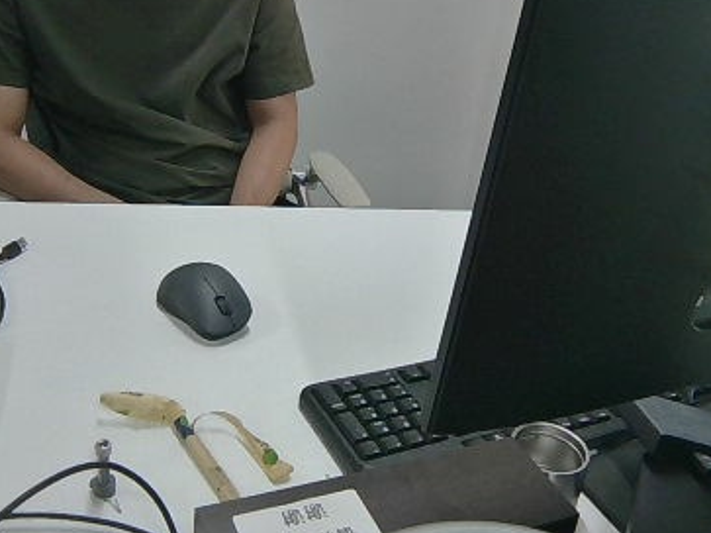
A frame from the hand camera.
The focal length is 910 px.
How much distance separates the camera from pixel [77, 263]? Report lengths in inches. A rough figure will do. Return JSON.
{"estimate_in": 36}
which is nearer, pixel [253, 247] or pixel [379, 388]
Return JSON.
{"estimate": "pixel [379, 388]"}
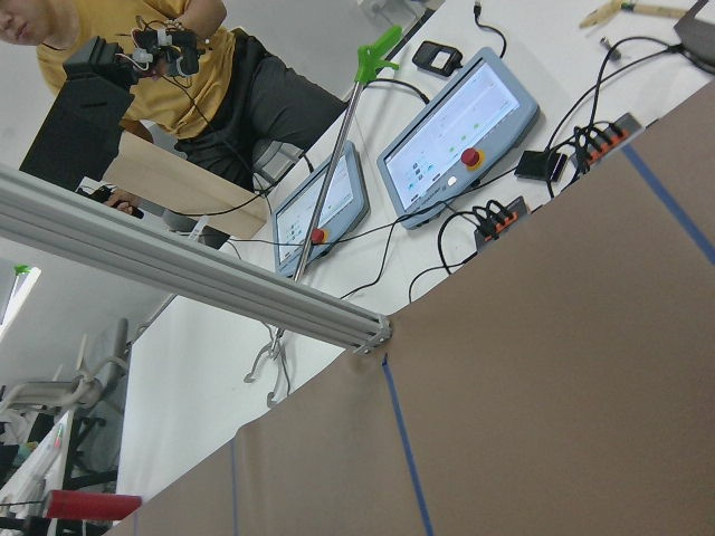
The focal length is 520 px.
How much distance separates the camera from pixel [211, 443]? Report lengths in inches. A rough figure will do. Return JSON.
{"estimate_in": 47}
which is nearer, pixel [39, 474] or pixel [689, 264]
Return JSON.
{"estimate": "pixel [689, 264]"}
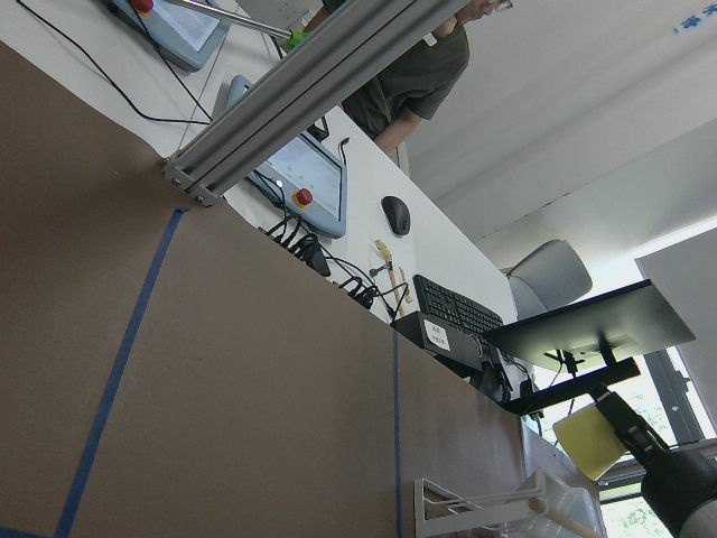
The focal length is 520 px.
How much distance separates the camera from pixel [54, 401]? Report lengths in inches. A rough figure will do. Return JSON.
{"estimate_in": 16}
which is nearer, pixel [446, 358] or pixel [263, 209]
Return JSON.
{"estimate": "pixel [263, 209]"}
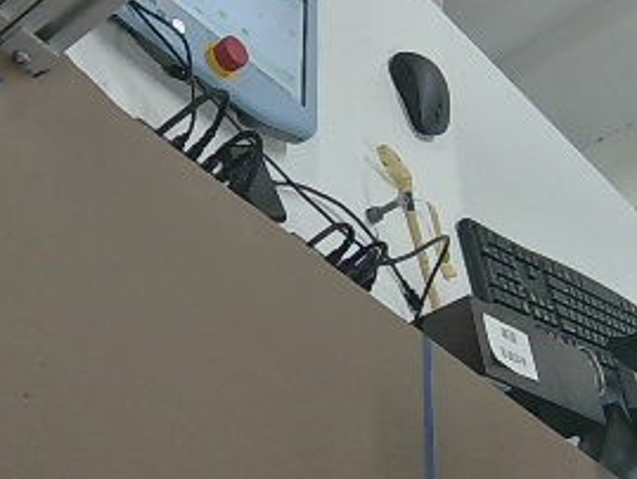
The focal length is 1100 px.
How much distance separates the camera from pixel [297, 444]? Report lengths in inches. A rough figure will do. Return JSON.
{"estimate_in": 26}
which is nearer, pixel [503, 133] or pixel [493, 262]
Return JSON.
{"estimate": "pixel [493, 262]"}
